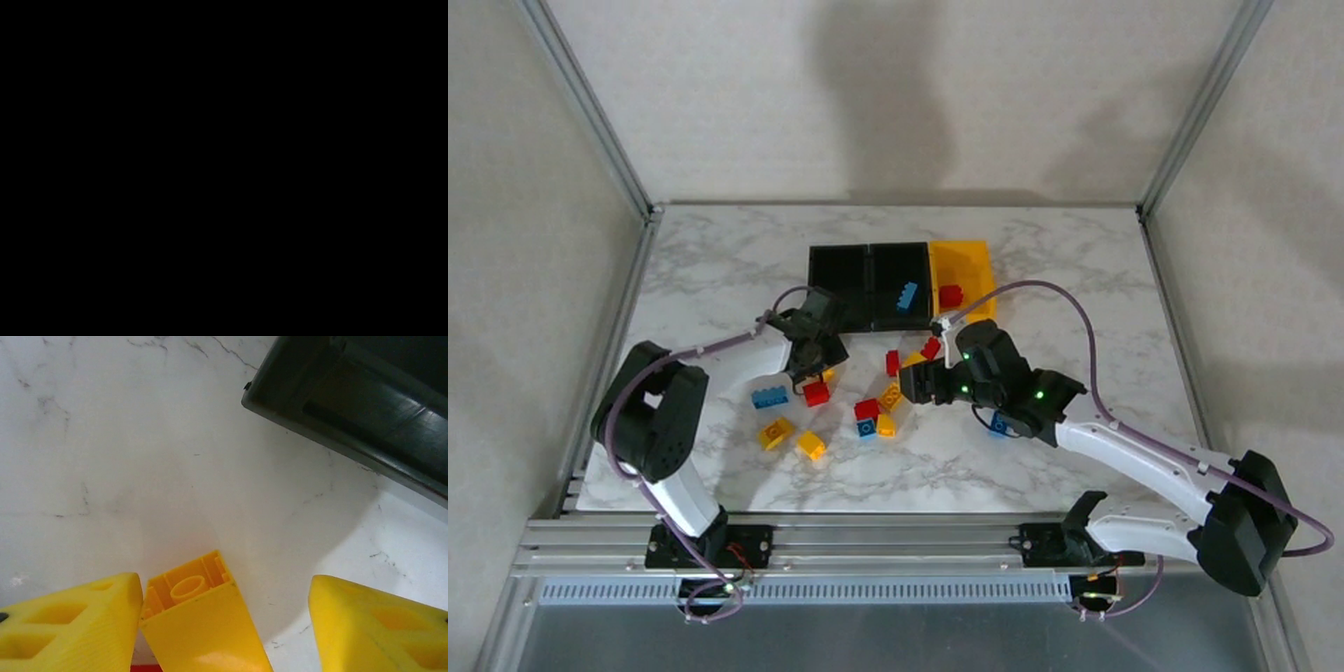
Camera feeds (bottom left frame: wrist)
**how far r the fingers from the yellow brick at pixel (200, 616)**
1.6 cm

